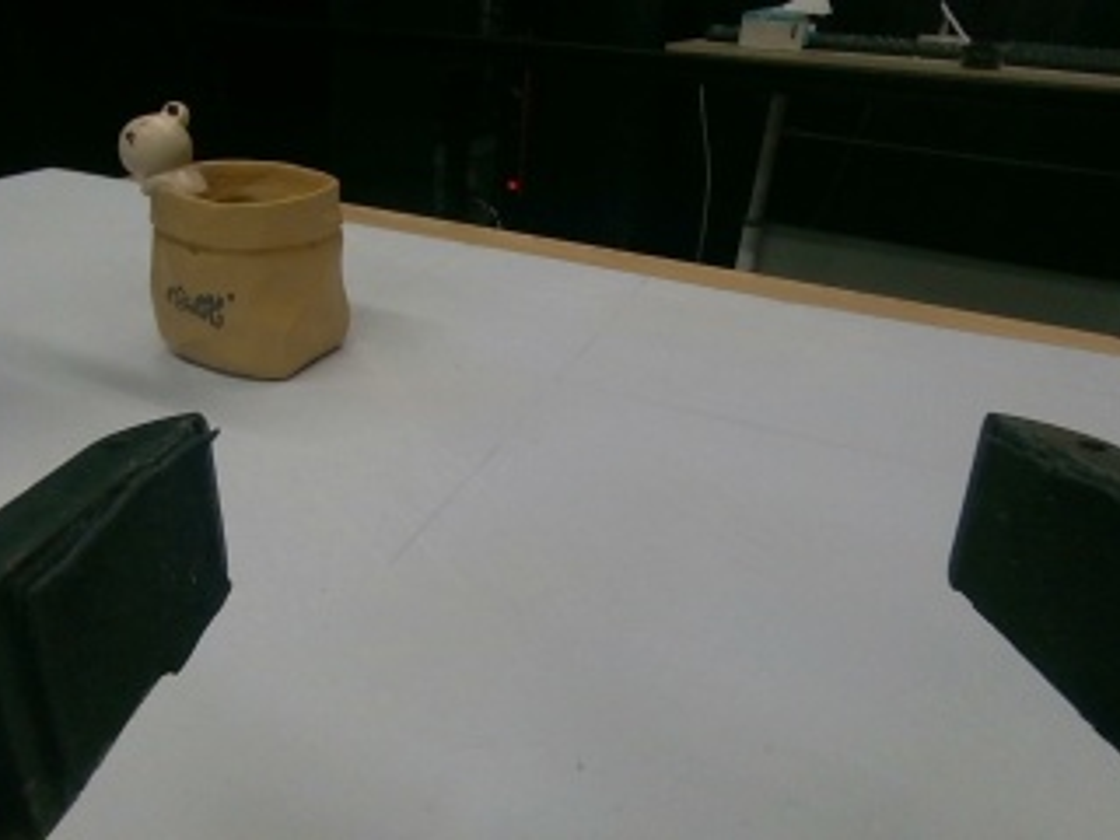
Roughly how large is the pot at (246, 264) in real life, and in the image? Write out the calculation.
Physical size ≈ 7.8 cm
Opposite edges: (151, 274), (340, 267)
Size in pixels = √((340 − 151)² + (274 − 267)²) = 189 px
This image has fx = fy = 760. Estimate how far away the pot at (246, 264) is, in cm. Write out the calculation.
Distance = focal length × physical size / size in pixels = 760 × 7.8 / 189 = 31.4 cm
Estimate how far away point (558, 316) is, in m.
0.400
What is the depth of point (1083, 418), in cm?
32.2
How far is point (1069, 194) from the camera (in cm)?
146.8
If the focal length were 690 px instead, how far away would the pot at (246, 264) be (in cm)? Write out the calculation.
Distance = focal length × physical size / size in pixels = 690 × 7.8 / 189 = 28.5 cm
